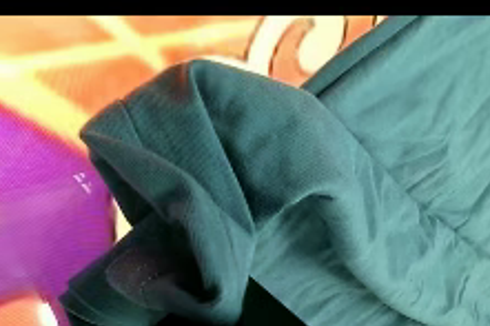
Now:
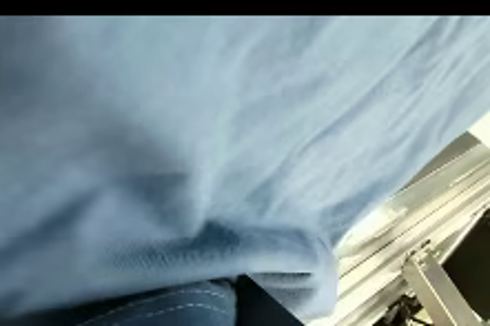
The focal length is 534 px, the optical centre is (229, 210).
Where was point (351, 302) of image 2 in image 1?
out of view
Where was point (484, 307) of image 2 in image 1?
out of view
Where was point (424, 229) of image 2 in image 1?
out of view
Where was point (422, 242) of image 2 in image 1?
out of view
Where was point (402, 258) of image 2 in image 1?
out of view
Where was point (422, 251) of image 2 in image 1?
out of view
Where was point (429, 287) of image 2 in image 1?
out of view
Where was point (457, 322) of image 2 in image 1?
out of view
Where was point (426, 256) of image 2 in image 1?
out of view
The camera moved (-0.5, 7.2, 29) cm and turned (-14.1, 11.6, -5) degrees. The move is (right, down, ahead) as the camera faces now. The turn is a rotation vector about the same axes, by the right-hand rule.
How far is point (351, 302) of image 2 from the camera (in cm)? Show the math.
Same point in image 1: out of view, so can't triangulate
Estimated depth ≈ 38.3 cm
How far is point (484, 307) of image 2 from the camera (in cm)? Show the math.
Same point in image 1: out of view, so can't triangulate
Estimated depth ≈ 54.7 cm
